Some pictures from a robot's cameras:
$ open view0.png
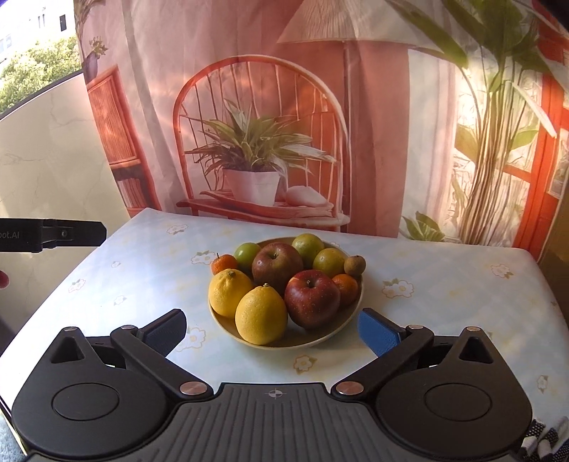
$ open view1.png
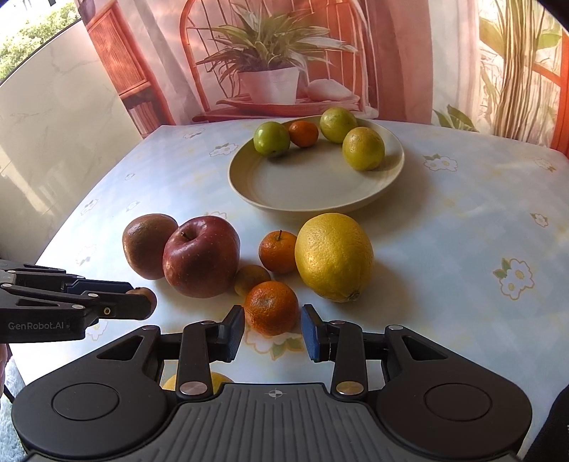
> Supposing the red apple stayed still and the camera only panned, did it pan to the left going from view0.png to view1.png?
no
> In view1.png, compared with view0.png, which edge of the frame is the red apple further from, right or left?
right
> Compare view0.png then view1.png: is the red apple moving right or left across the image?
left
